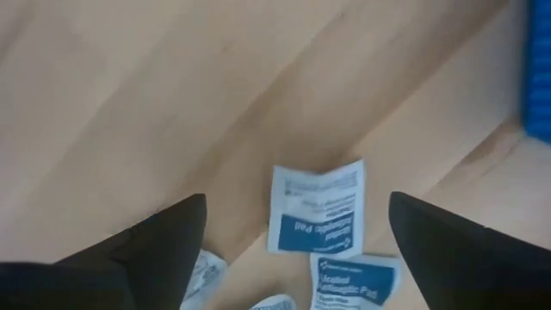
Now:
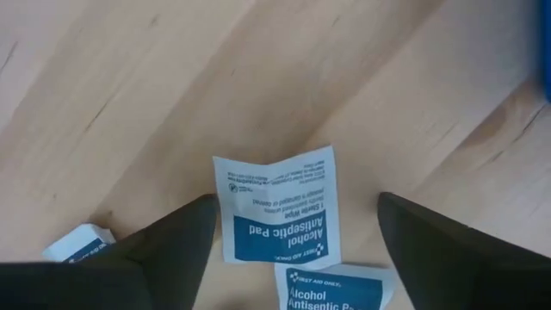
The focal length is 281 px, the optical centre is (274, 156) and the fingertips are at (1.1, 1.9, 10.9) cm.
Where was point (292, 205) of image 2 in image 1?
[332, 207]
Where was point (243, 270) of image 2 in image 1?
[284, 259]
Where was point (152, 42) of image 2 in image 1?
[223, 66]
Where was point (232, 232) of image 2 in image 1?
[278, 228]
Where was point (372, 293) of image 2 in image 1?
[385, 278]
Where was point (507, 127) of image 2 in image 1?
[495, 150]
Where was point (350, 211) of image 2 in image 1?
[373, 212]
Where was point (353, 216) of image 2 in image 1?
[374, 216]
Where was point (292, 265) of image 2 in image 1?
[324, 255]
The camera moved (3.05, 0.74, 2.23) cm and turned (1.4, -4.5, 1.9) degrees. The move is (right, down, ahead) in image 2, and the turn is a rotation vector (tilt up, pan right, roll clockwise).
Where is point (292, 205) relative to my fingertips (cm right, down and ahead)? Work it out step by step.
In image 1: (332, 207)
Lens distortion: small
Without the rotation = (332, 207) rotated by (-1.4, 4.5, -1.9) degrees = (358, 213)
Parallax in x = 358 - 292 = 66 px
Pixels from centre = 358 - 274 = 84 px
Depth = (focal length · move right - pixels from centre · move ahead) / parallax = (281 · 3.05 - 84 · 2.23) / 66 = (857.05 - 187.32) / 66 = 669.73 / 66 = 10.1 cm
Right of the camera = (x - centre x) · depth / focal length = (292 - 274) · 10.1 / 281 = 0.6 cm
Down from the camera = (y - centre y) · depth / focal length = (205 - 156) · 10.1 / 281 = 1.8 cm
From the fingertips = (right, down, depth) - fingertips = (0.6, 1.8, 10.1) - (1.1, 1.9, 10.9) = (-0.5, -0.1, -0.8) cm
Between the fingers? yes
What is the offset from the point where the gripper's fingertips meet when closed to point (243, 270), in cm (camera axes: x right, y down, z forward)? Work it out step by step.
In image 1: (284, 259)
Lens distortion: small
Without the rotation = (284, 259) rotated by (-1.4, 4.5, -1.9) degrees = (310, 267)
Parallax in x = 310 - 243 = 67 px
Pixels from centre = 310 - 274 = 36 px
Depth = (focal length · move right - pixels from centre · move ahead) / parallax = (281 · 3.05 - 36 · 2.23) / 67 = (857.05 - 80.28) / 67 = 776.77 / 67 = 11.6 cm
Right of the camera = (x - centre x) · depth / focal length = (243 - 274) · 11.6 / 281 = -1.3 cm
Down from the camera = (y - centre y) · depth / focal length = (270 - 156) · 11.6 / 281 = 4.7 cm
From the fingertips = (right, down, depth) - fingertips = (-1.3, 4.7, 11.6) - (1.1, 1.9, 10.9) = (-2.4, 2.8, 0.7) cm
Between the fingers? no
